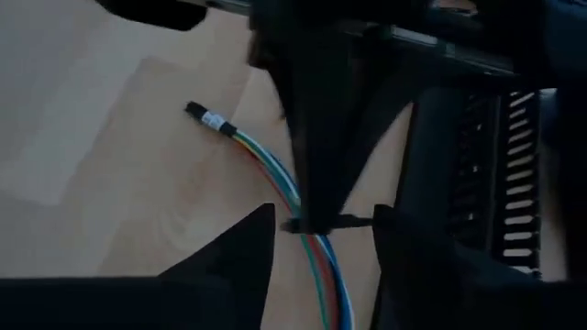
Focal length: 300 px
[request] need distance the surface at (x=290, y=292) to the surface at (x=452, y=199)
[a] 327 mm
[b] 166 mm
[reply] b
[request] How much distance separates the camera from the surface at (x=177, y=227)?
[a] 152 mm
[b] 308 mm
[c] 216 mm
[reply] c
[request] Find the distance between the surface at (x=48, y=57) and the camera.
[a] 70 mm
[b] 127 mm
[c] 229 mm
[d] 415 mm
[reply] c
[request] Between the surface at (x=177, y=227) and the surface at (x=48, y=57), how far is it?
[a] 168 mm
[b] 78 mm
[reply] a
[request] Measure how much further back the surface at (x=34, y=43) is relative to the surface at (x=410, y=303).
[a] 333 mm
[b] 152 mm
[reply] b
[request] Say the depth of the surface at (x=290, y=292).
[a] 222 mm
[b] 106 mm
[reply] a
